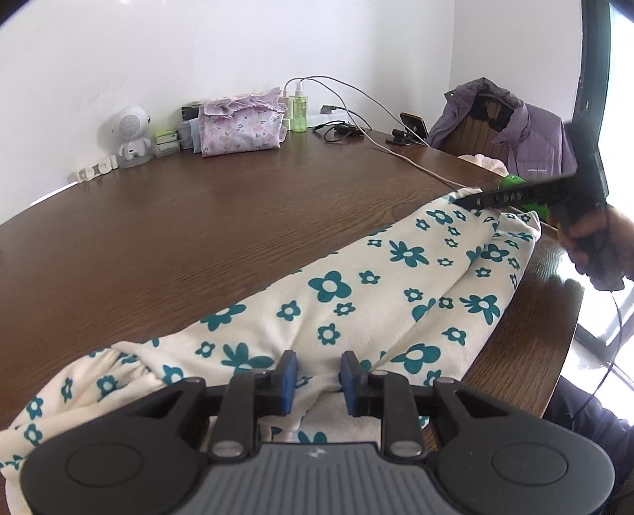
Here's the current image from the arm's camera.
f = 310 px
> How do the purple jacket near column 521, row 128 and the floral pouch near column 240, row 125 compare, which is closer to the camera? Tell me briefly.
Should be the floral pouch.
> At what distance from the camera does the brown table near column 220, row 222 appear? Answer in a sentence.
It's about 320 millimetres away.
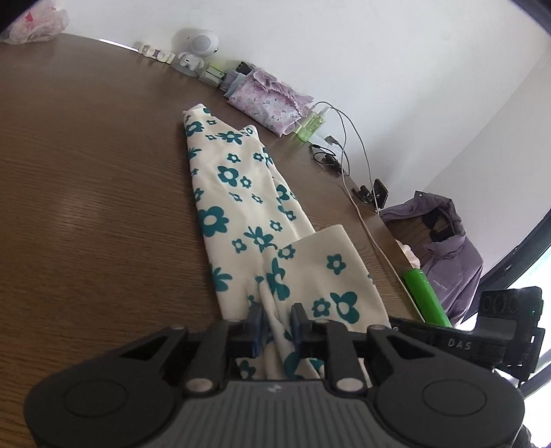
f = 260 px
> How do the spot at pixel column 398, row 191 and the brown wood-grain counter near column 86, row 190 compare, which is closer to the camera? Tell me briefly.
Should be the brown wood-grain counter near column 86, row 190.
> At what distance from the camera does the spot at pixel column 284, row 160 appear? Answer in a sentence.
It's about 459 millimetres away.
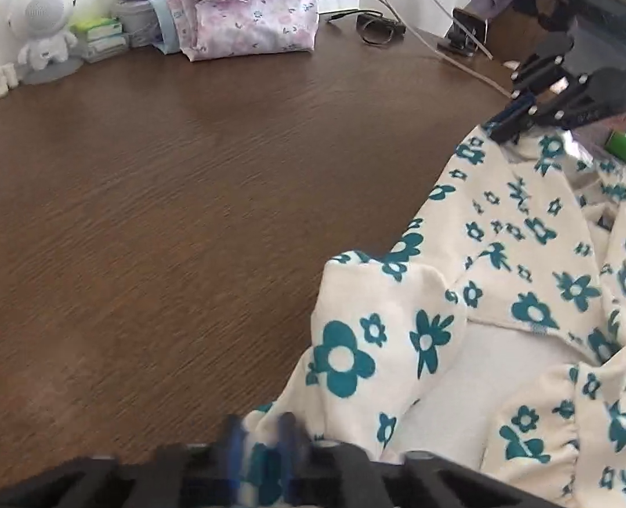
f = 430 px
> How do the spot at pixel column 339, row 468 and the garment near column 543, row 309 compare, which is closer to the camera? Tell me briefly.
Should be the spot at pixel column 339, row 468.
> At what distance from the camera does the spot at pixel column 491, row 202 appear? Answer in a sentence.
It's about 299 millimetres away.
